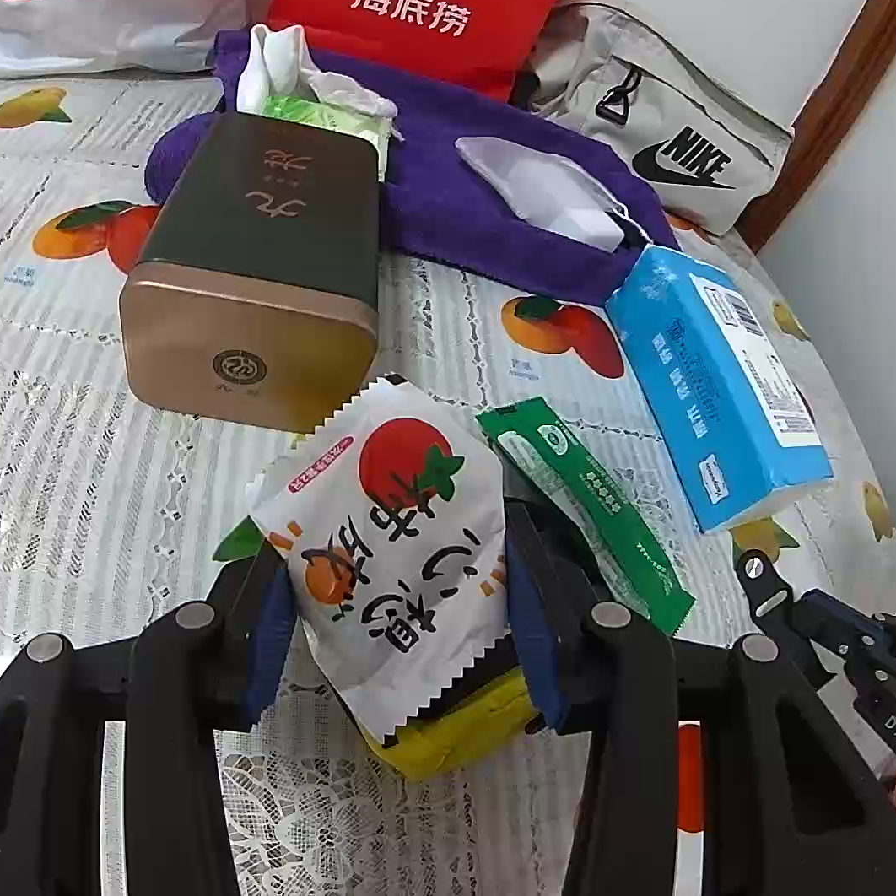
What's the actual width across the white snack pouch at pixel (383, 513) in m? Tell me briefly. -> The white snack pouch at pixel (383, 513): about 0.054 metres.
The grey Nike bag at pixel (612, 83) vs the white snack pouch at pixel (383, 513), which is nearer the lens? Tell me briefly. -> I'd say the white snack pouch.
